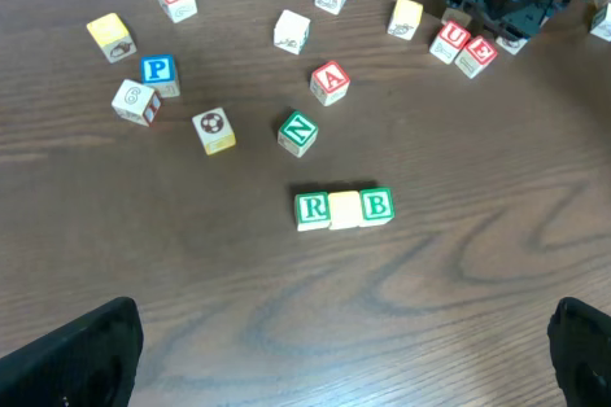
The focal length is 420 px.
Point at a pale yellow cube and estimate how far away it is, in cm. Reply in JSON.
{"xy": [345, 200], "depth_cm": 39.7}
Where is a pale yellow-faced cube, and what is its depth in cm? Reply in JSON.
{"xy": [406, 17], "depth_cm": 47.2}
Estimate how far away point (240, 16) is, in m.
0.471
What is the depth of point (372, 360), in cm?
38.8
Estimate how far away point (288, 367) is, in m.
0.374
